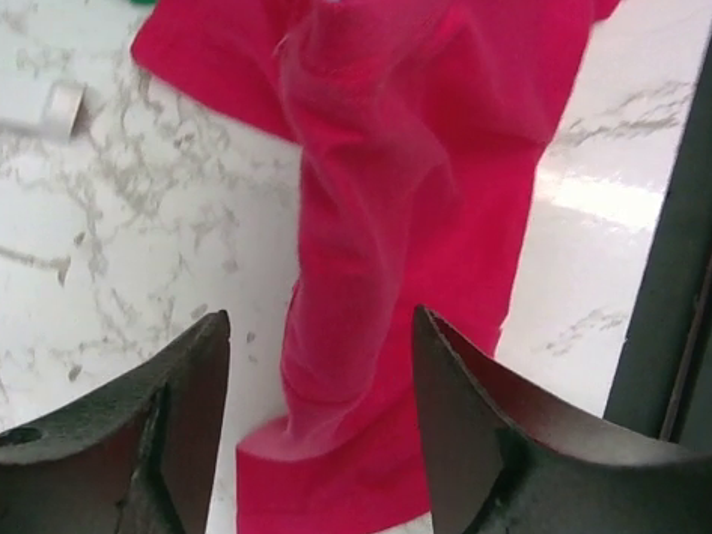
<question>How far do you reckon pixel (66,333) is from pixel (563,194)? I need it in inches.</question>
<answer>11.5 inches.</answer>
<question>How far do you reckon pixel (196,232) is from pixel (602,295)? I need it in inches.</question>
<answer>8.7 inches.</answer>
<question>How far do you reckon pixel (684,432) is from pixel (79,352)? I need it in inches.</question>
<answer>12.8 inches.</answer>
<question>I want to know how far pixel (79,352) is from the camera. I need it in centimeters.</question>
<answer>34.0 centimeters.</answer>
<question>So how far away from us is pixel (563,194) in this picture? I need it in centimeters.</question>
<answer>30.7 centimeters.</answer>
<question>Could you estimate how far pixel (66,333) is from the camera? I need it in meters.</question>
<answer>0.342 meters.</answer>
